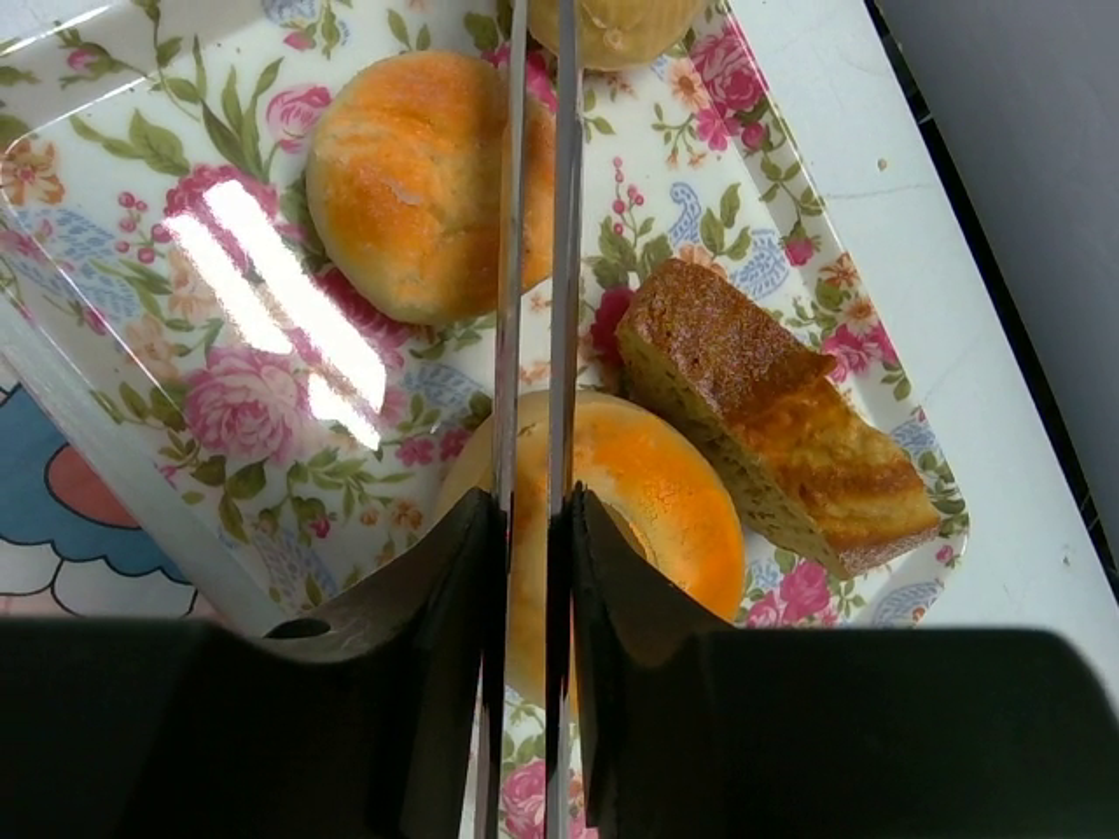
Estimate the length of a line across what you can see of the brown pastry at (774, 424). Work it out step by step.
Physical span ≈ 9.8 cm
Opposite edges: (647, 281), (892, 557)
Span in pixels = √((892 − 647)² + (557 − 281)²) = 369 px
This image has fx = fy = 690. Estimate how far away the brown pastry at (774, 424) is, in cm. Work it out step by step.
Depth = focal length × physical span / span in pixels = 690 × 9.8 / 369 = 18.3 cm
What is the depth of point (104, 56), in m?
0.15
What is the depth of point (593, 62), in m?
0.19
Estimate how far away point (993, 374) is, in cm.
30.5
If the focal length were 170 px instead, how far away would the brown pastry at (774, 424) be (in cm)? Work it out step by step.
Depth = focal length × physical span / span in pixels = 170 × 9.8 / 369 = 4.5 cm
